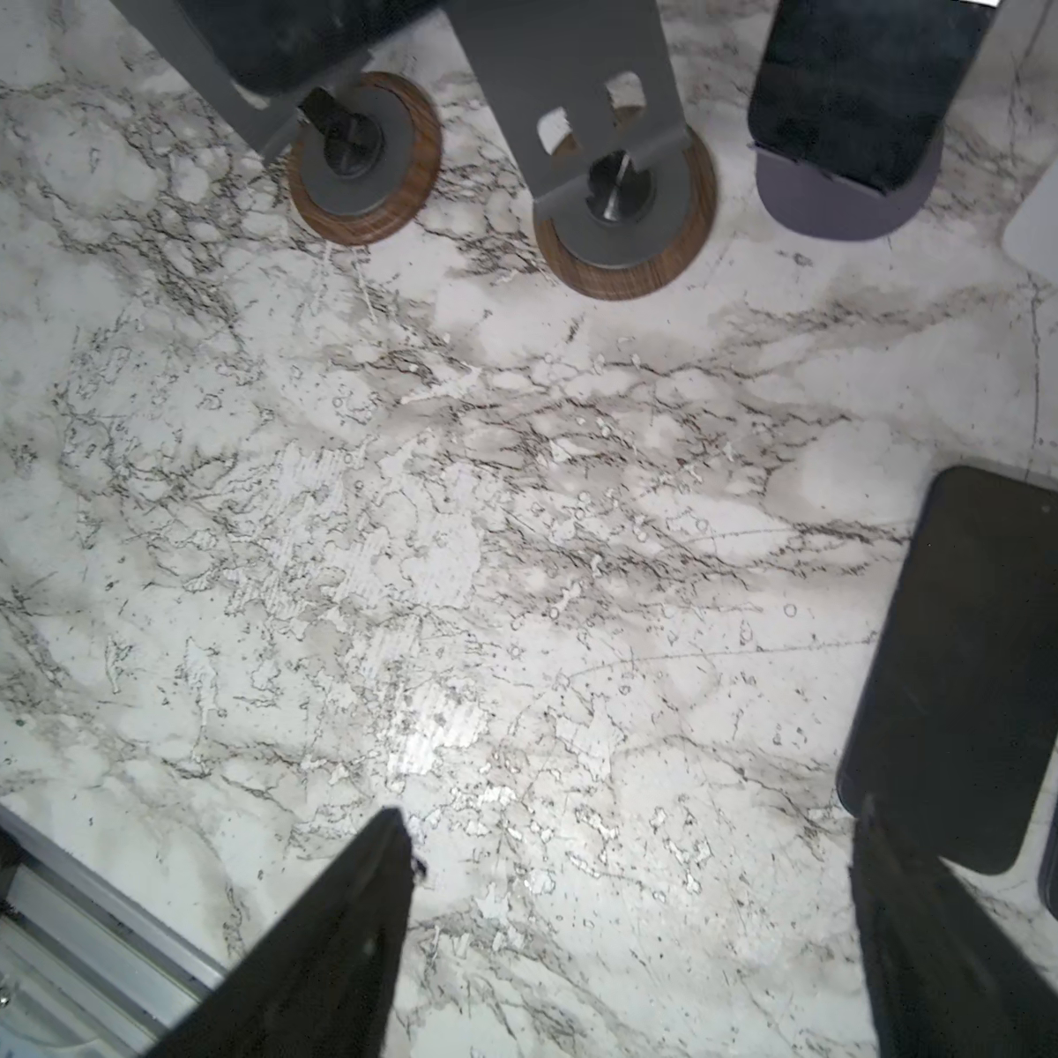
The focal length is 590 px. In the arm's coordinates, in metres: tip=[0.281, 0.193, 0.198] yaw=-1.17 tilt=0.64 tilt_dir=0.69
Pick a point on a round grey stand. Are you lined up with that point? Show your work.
Round grey stand: pixel (815, 204)
Where the gripper would land if lowered straight down: (685, 681)
Gap right in the image ~ 0.067 m
Gap up in the image ~ 0.209 m
Image right, in the arm's axes = (cos(yaw), sin(yaw)) = (cos(-1.17), sin(-1.17)) = (0.390, -0.921)
Image up, in the arm's axes = (-sin(yaw), cos(yaw)) = (0.921, 0.390)
Move = gap right * image right + gap up * image up = 0.067 * (0.390, -0.921) + 0.209 * (0.921, 0.390) = (0.219, 0.020) m
New position = tip + move = (0.281, 0.193) + (0.219, 0.020) = (0.500, 0.213) m
Length of the move = sqrt(0.219**2 + 0.020**2) = 0.220 m
Lined up (within 0.02 m)? 0.220 >= 0.02, so no
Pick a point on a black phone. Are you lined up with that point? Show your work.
Black phone: pixel (861, 68)
Where the gripper would land if lowered straight down: (685, 681)
Gap right in the image ~ 0.073 m
Gap up in the image ~ 0.210 m
Image right, in the arm's axes = (cos(yaw), sin(yaw)) = (cos(-1.17), sin(-1.17)) = (0.390, -0.921)
Image up, in the arm's axes = (-sin(yaw), cos(yaw)) = (0.921, 0.390)
Move = gap right * image right + gap up * image up = 0.073 * (0.390, -0.921) + 0.210 * (0.921, 0.390) = (0.222, 0.015) m
New position = tip + move = (0.281, 0.193) + (0.222, 0.015) = (0.503, 0.208) m
Length of the move = sqrt(0.222**2 + 0.015**2) = 0.223 m
Lined up (within 0.02 m)? 0.223 >= 0.02, so no
